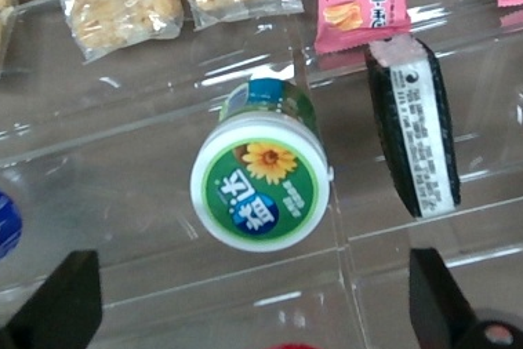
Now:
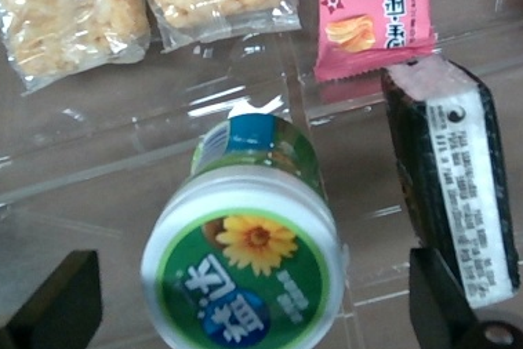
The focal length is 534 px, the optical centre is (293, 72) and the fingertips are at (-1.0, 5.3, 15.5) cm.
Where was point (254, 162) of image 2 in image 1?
[267, 109]
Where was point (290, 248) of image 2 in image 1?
[292, 166]
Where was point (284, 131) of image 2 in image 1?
[290, 91]
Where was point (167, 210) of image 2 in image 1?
[207, 141]
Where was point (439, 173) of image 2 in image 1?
[400, 119]
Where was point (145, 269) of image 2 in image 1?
[193, 180]
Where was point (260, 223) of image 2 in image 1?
[271, 148]
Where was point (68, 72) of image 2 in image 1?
[119, 46]
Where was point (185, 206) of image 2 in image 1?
[220, 138]
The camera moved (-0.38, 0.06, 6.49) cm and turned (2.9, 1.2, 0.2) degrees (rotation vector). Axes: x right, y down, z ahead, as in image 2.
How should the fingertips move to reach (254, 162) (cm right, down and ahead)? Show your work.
Same point in image 1: (267, 109)
Lens distortion: small
Corrected for the turn = (267, 109) rotated by (-2.9, -1.2, -0.2) degrees = (256, 136)
Disparity in y = 136 - 162 = -26 px
Pixels from centre = 136 - 72 = 64 px
Depth = (focal length * move down - pixels from centre * move ahead) / disparity = (534 * 0.06 - 64 * 6.49) / (-26) = (32.04 - 415.36) / (-26) = -383.32 / (-26) = 14.7 cm
Right of the camera = (x - centre x) * depth / focal length = (254 - 293) * 14.7 / 534 = -1.1 cm
Down from the camera = (y - centre y) * depth / focal length = (162 - 72) * 14.7 / 534 = 2.5 cm
Offset = (right, down, depth) - fingertips = (-1.1, 2.5, 14.7) - (-1.0, 5.3, 15.5) = (-0.1, -2.8, -0.8) cm
Would the fingertips close on that exact spot? no
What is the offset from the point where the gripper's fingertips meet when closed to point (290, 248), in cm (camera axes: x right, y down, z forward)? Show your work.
Same point in image 1: (292, 166)
Lens distortion: small
Corrected for the turn = (292, 166) rotated by (-2.9, -1.2, -0.2) degrees = (281, 194)
Disparity in y = 194 - 248 = -54 px
Pixels from centre = 194 - 72 = 122 px
Depth = (focal length * move down - pixels from centre * move ahead) / disparity = (534 * 0.06 - 122 * 6.49) / (-54) = (32.04 - 791.78) / (-54) = -759.74 / (-54) = 14.1 cm
Right of the camera = (x - centre x) * depth / focal length = (290 - 293) * 14.1 / 534 = -0.1 cm
Down from the camera = (y - centre y) * depth / focal length = (248 - 72) * 14.1 / 534 = 4.6 cm
Offset = (right, down, depth) - fingertips = (-0.1, 4.6, 14.1) - (-1.0, 5.3, 15.5) = (0.9, -0.7, -1.4) cm
Would the fingertips close on that exact spot? yes
